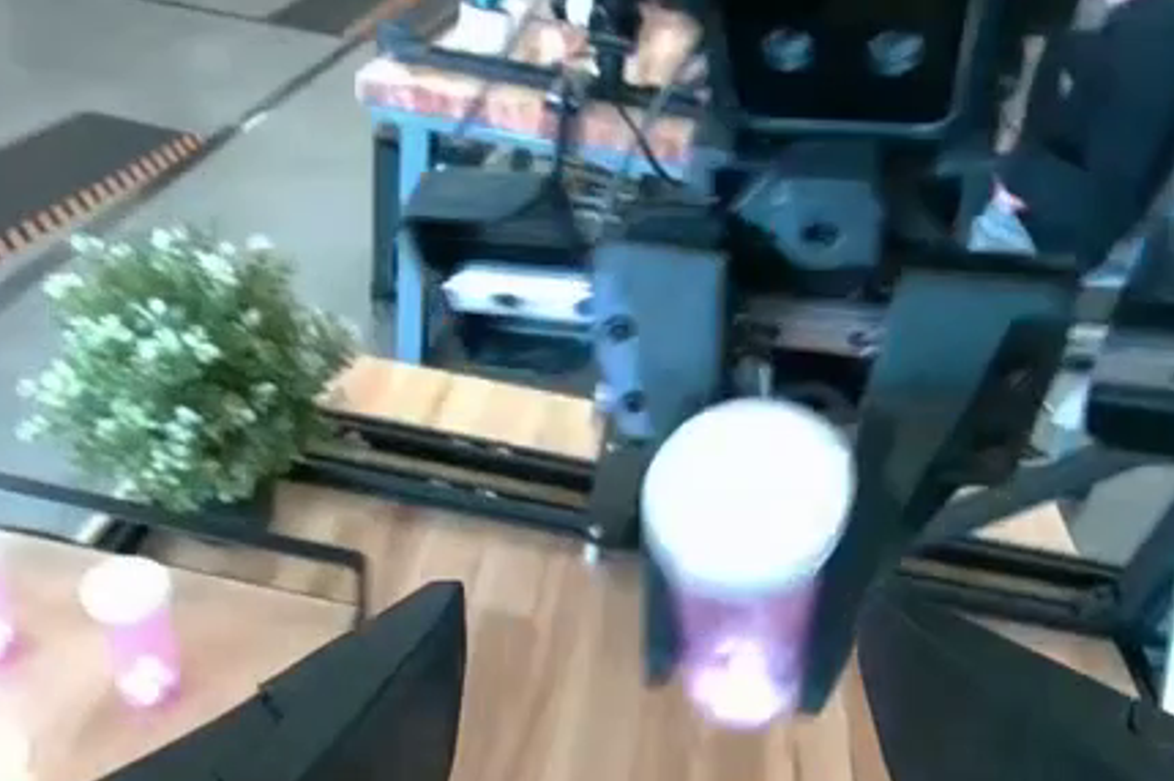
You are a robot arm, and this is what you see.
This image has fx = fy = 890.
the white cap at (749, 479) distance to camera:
4.7 inches.
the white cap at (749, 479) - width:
1.1 inches.
